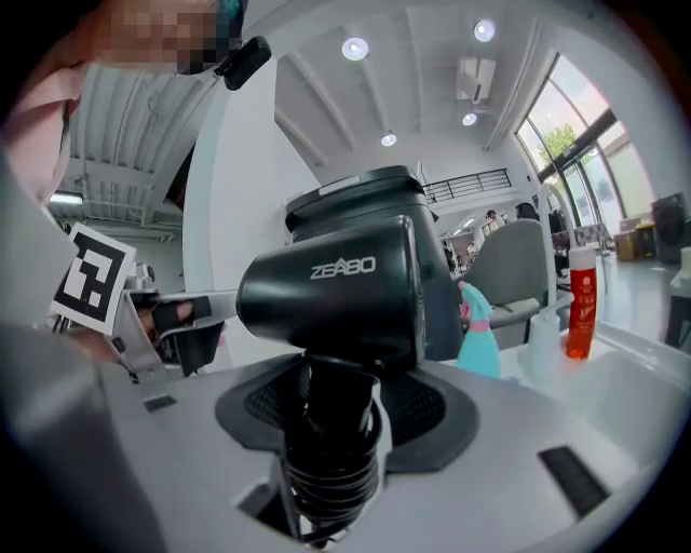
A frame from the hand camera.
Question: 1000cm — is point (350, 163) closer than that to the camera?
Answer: yep

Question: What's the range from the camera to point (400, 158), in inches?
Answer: Roughly 180.2in.

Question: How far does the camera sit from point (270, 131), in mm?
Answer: About 492mm from the camera.

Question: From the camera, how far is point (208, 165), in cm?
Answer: About 28.4cm.

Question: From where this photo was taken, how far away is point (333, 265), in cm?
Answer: Looks like 8.9cm.

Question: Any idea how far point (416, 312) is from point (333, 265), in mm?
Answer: Roughly 49mm in a straight line.

